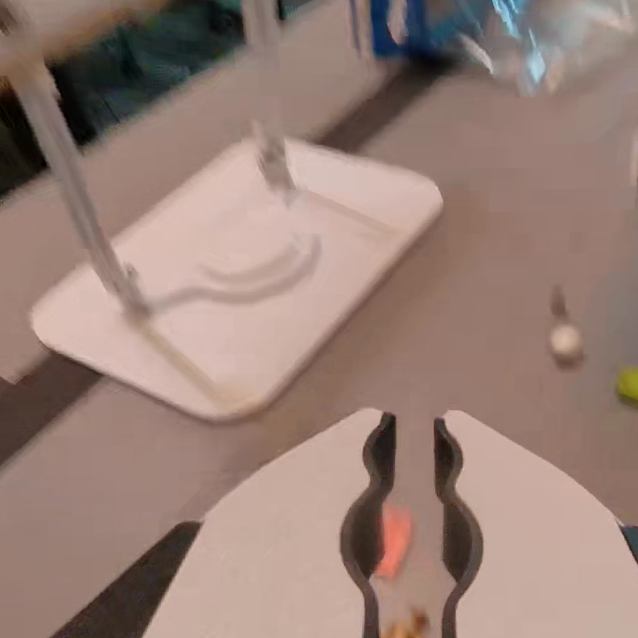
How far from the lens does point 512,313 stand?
1.157 feet

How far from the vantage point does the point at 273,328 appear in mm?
374

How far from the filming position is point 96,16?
0.917 feet

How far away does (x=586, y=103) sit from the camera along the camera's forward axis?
503 mm

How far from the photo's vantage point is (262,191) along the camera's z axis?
0.473 metres

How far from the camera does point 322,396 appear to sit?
13.16 inches

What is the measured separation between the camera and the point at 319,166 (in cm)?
49.0

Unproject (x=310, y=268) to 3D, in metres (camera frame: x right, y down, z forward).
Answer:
(0.000, -0.024, 0.408)

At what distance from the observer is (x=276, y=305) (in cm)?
38.8

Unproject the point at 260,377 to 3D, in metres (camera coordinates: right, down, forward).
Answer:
(-0.027, 0.035, 0.348)

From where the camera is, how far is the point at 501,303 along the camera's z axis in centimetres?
36.1
